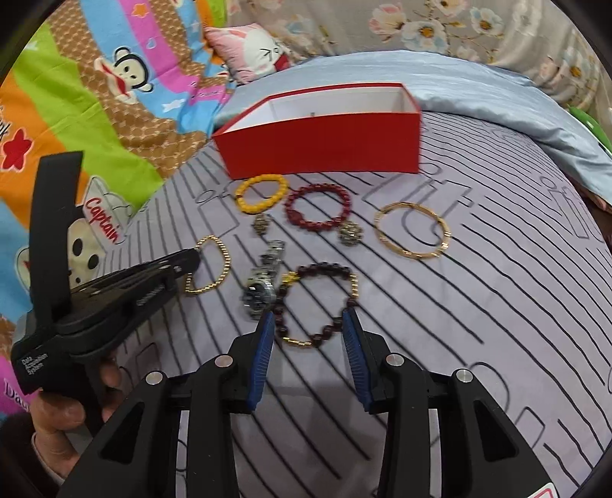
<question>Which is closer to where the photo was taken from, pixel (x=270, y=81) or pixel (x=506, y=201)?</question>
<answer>pixel (x=506, y=201)</answer>
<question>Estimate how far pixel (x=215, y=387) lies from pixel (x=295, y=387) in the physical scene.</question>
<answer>7.0 centimetres</answer>
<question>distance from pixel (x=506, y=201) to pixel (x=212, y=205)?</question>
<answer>31.8 centimetres</answer>
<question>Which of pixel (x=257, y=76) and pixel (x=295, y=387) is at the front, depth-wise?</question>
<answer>pixel (x=295, y=387)</answer>
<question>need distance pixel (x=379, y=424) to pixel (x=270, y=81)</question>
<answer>86.8 centimetres</answer>
